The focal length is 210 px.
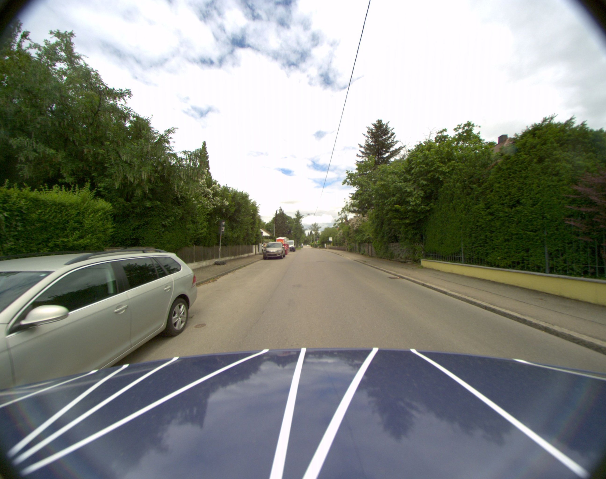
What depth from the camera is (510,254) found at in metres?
6.22

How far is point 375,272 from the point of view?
1135 centimetres

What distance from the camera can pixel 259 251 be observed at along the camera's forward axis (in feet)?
89.8

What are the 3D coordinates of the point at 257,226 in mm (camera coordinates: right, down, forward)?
(-5372, -1691, 24303)

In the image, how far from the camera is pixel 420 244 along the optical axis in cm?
1097

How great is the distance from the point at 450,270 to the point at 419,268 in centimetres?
236

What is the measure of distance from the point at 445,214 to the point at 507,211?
110 inches

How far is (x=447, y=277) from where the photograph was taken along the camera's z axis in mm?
8495

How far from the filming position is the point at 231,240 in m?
16.6

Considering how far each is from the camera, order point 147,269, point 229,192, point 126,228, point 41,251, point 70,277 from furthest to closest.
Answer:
point 229,192
point 126,228
point 41,251
point 147,269
point 70,277

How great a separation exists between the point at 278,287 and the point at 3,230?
21.3 feet

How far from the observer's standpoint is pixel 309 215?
34.9 m

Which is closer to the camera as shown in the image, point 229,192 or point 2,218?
point 2,218

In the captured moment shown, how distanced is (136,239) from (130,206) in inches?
61.3

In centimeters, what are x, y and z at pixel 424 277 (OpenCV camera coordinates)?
(501, 148, 884)

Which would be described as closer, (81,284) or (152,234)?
(81,284)

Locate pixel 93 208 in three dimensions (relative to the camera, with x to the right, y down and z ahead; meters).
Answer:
(-5.78, -0.90, 5.84)

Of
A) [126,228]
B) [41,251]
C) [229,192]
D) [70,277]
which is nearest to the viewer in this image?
[70,277]

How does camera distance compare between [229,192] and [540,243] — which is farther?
[229,192]

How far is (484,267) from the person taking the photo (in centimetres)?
736

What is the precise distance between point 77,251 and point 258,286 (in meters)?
5.09

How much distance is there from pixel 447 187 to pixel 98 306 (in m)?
11.1

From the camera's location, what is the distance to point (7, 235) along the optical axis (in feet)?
13.8
